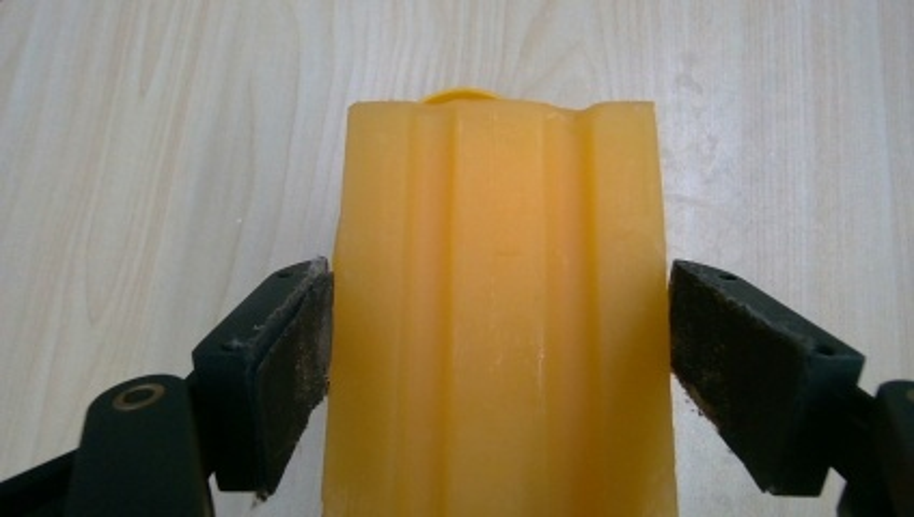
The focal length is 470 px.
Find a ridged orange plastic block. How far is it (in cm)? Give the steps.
Location: (499, 418)
Opposite edges: (335, 309), (665, 309)
Size in pixels = 665 - 335 = 330 px
Real size ≈ 6.3 cm
Depth = focal length · real size / size in pixels = 470 · 6.3 / 330 = 9.0 cm
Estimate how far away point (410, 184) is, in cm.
10.3
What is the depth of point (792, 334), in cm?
6.6
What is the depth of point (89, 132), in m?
0.20
